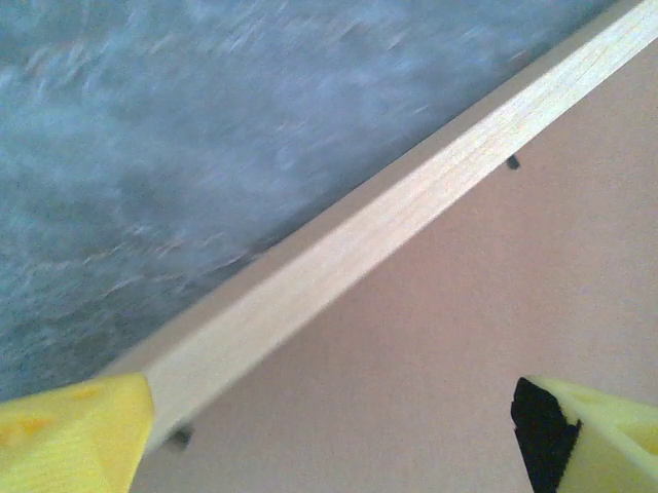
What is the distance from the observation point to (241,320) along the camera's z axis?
0.114m

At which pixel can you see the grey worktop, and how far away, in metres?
[155,154], 0.121 metres

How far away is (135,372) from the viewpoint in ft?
0.348

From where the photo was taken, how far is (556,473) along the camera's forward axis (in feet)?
0.249

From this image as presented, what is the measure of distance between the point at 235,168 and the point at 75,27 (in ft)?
0.186

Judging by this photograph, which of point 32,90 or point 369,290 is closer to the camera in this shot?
point 32,90

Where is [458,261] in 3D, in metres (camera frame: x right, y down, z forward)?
(0.060, 0.006, 0.181)

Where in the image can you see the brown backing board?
(432,359)

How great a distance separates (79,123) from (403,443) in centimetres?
17.3

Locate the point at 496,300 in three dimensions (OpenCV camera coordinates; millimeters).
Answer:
(83, 26, 195)

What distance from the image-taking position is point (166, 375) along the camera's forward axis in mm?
109

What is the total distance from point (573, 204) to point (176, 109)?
0.199 meters

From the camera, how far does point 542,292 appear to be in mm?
209

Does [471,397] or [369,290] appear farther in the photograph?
[471,397]

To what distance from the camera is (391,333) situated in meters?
0.169

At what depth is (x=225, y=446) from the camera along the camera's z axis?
0.141 m

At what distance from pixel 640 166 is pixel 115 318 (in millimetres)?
278

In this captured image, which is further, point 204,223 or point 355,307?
point 355,307

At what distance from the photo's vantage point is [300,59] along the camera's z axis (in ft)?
0.450
